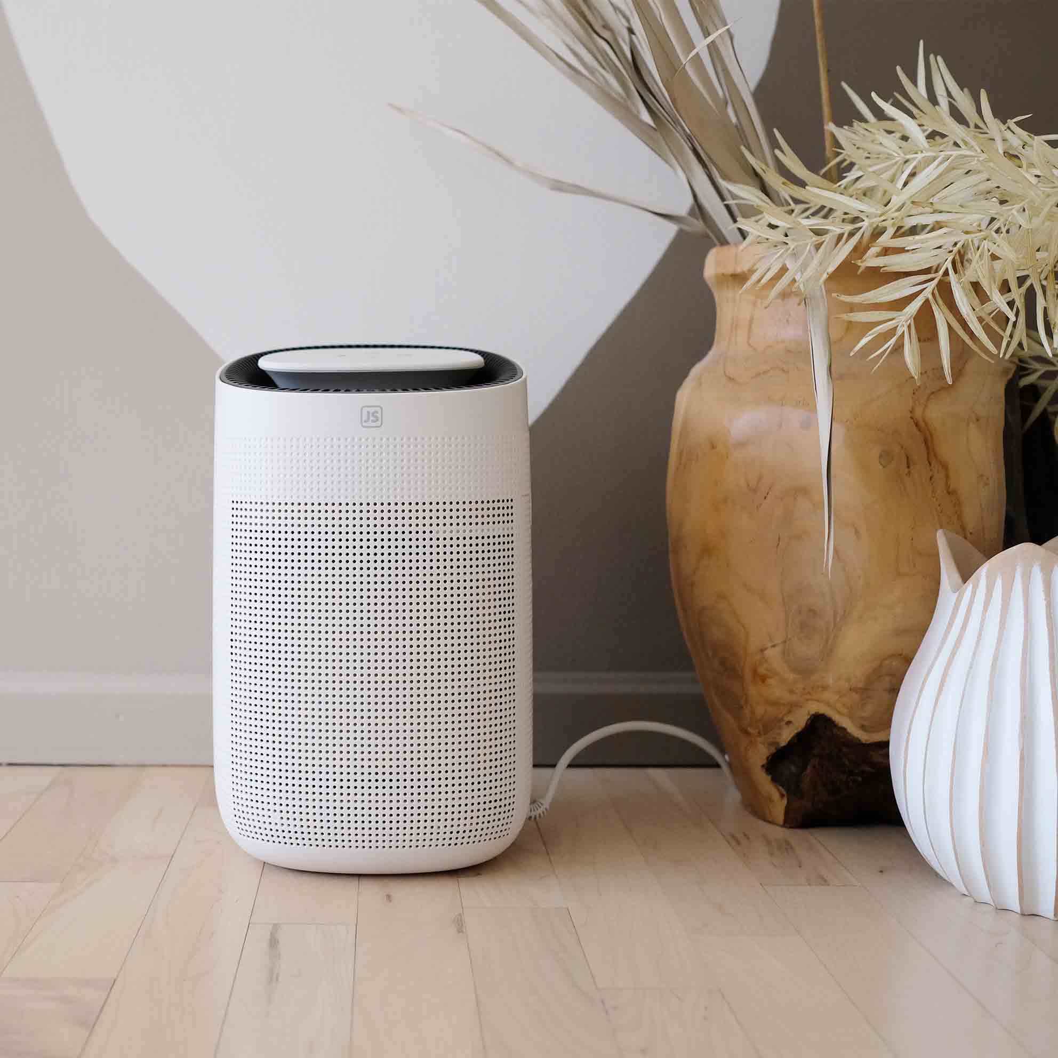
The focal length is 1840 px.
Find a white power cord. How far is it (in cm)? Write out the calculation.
Pixel: (620, 729)
Endpoints: (529, 805), (700, 735)
Apparent size = √((700 - 529)² + (805 - 735)²) = 185 px
Actual size ≈ 13.7 cm
Distance from the camera = focal length × actual size / apparent size = 1840 × 13.7 / 185 = 136.3 cm
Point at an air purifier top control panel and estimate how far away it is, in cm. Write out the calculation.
Pixel: (370, 367)
Endpoints: (261, 367), (482, 365)
Apparent size = √((482 - 261)² + (367 - 365)²) = 221 px
Actual size ≈ 14.5 cm
Distance from the camera = focal length × actual size / apparent size = 1840 × 14.5 / 221 = 120.7 cm
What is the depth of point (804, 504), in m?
1.23
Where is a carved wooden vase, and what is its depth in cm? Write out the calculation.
Pixel: (769, 538)
Endpoints: (799, 822), (841, 267)
Apparent size = √((841 - 799)² + (822 - 267)²) = 557 px
Actual size ≈ 37.4 cm
Distance from the camera = focal length × actual size / apparent size = 1840 × 37.4 / 557 = 123.5 cm
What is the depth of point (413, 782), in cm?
117.2
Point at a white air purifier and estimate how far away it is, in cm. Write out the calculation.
Pixel: (370, 608)
Endpoints: (370, 346), (375, 871)
Apparent size = √((375 - 370)² + (871 - 346)²) = 525 px
Actual size ≈ 33.4 cm
Distance from the camera = focal length × actual size / apparent size = 1840 × 33.4 / 525 = 117.1 cm
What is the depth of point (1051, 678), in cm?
110.4
